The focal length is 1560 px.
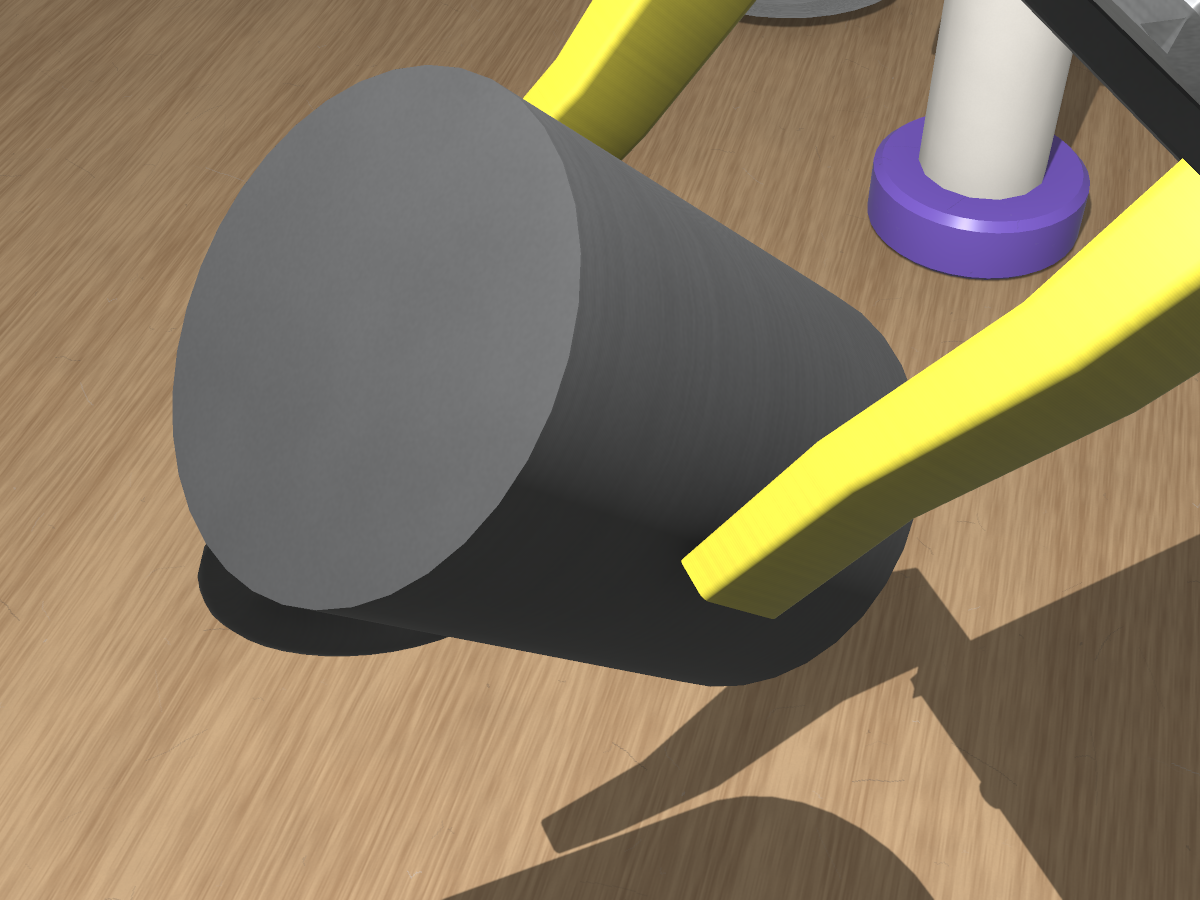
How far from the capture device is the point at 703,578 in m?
0.213

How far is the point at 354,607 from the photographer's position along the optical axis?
19.9 centimetres

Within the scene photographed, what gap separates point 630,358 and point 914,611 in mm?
445

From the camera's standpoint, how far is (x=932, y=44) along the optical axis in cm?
94.1

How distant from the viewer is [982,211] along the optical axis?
75.5cm

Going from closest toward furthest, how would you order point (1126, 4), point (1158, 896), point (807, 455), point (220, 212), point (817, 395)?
1. point (1126, 4)
2. point (807, 455)
3. point (817, 395)
4. point (1158, 896)
5. point (220, 212)

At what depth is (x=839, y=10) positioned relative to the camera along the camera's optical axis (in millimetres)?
941

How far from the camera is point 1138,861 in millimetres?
536

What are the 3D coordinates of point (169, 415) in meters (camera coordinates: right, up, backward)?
(-0.194, 0.016, -0.703)

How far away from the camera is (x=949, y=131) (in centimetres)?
74.9

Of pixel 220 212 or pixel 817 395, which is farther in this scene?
pixel 220 212

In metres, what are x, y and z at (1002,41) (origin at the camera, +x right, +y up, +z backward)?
(0.182, 0.185, -0.705)

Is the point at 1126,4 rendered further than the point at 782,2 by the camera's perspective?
No

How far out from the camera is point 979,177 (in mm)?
755

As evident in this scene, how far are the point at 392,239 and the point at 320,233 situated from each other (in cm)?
1.5

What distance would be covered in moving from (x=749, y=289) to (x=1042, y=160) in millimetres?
580

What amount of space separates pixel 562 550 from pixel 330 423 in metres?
0.036
